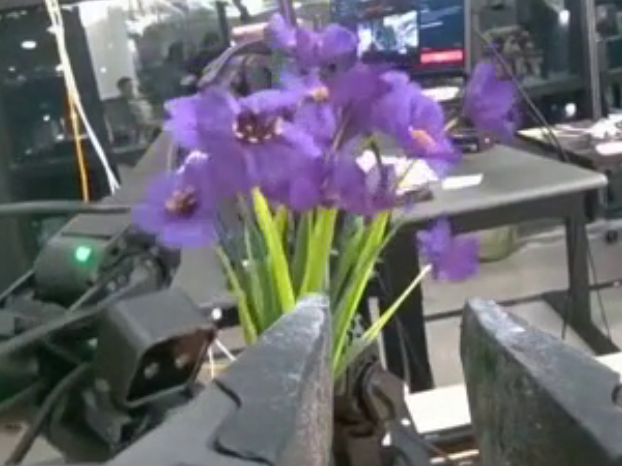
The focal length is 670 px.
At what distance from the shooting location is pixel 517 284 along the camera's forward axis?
10.192 feet

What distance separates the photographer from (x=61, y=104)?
3474mm

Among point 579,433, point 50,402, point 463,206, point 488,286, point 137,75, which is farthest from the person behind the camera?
point 137,75

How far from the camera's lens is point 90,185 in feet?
11.64

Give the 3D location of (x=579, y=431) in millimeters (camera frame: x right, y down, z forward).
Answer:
(26, 19, 64)

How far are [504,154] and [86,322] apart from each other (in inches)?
47.60

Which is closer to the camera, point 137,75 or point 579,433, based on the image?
point 579,433

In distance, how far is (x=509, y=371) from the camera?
0.08m

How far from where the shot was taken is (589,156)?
2190 millimetres

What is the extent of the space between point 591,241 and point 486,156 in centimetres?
238.3

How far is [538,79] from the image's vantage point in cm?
360.6

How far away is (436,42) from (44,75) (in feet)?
9.35

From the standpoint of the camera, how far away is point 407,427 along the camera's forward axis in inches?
27.22

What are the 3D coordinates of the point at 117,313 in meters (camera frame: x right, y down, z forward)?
(-0.095, 0.039, 0.337)

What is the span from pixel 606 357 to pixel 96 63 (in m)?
3.24

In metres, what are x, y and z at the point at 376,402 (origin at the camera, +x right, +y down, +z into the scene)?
(0.062, 0.157, 0.629)

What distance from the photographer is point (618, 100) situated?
3.58 meters

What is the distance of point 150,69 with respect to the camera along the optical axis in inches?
138.65

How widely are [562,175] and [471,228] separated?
0.22 m

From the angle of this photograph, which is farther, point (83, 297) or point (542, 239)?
point (542, 239)

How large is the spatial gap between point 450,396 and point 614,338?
201.8 centimetres

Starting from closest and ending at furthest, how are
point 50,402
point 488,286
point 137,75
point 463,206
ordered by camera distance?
1. point 50,402
2. point 463,206
3. point 488,286
4. point 137,75
